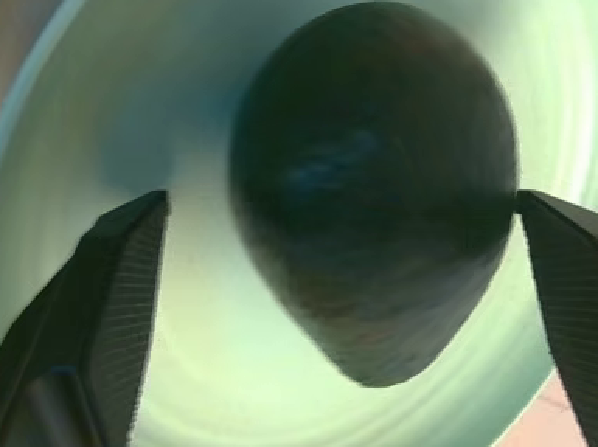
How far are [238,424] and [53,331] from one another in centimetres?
10.1

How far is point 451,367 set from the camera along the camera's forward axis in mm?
214

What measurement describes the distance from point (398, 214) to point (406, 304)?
18mm

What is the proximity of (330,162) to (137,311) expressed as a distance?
0.042 meters

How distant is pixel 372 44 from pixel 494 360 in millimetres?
149

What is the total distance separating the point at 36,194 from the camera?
0.410 ft

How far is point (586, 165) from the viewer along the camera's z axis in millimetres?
209

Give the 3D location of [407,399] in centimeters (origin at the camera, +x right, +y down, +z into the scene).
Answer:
(3.6, 5.9, 21.0)

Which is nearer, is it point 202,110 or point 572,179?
point 202,110

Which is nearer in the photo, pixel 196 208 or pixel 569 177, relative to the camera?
pixel 196 208

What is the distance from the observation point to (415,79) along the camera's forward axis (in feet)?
0.341

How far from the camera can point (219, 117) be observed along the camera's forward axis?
0.456 ft

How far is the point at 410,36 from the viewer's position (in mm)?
108

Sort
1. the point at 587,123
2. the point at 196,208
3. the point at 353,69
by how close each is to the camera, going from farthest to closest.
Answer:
the point at 587,123
the point at 196,208
the point at 353,69

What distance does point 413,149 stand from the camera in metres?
0.102

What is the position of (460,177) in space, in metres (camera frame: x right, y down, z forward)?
(0.028, -0.008, 0.107)

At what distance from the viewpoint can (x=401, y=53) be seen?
105 mm

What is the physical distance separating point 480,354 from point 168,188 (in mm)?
132

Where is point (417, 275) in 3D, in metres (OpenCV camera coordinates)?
(0.021, 0.009, 0.109)

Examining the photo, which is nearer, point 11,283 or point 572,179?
point 11,283

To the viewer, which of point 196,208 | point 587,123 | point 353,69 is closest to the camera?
point 353,69

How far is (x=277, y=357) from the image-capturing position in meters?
0.176

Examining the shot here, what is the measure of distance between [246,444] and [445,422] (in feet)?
0.247
